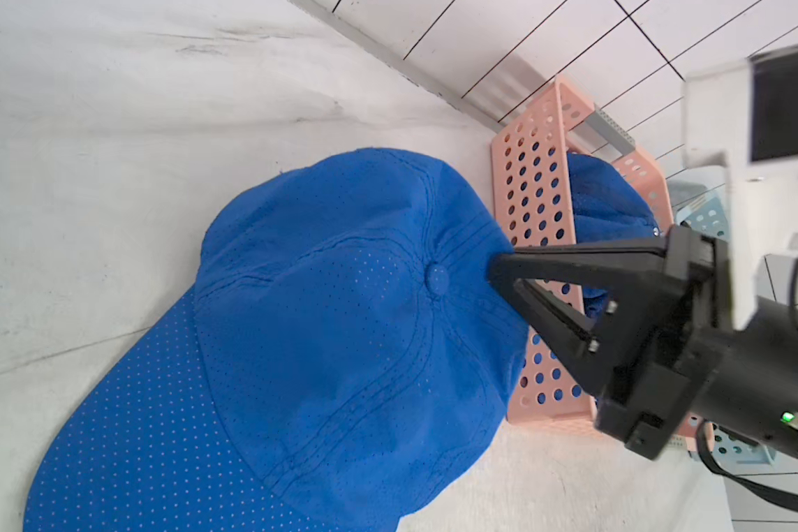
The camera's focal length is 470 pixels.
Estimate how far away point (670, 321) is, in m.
0.175
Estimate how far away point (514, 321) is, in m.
0.220
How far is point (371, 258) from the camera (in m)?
0.190
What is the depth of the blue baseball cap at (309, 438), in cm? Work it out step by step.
True size ≈ 15.1 cm
Edges: (155, 325), (410, 513)
Size in the image = sqrt((410 - 155)^2 + (513 - 325)^2) = 317 px
Depth = focal length * true size / size in the image = 470 * 15.1 / 317 = 22.4 cm
